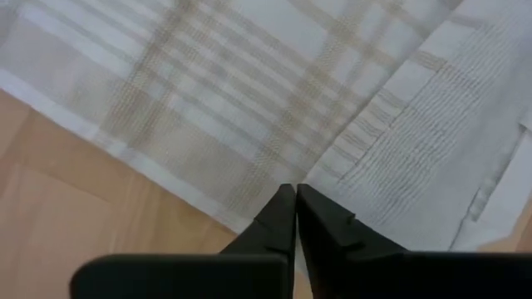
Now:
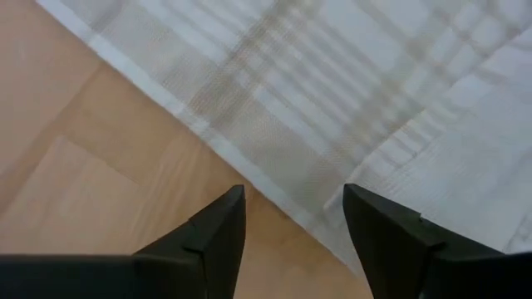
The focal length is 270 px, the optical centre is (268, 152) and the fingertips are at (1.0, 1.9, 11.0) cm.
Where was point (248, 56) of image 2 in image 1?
[156, 64]
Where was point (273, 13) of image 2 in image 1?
[177, 13]
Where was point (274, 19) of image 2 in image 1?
[179, 19]
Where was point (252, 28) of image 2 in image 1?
[155, 33]
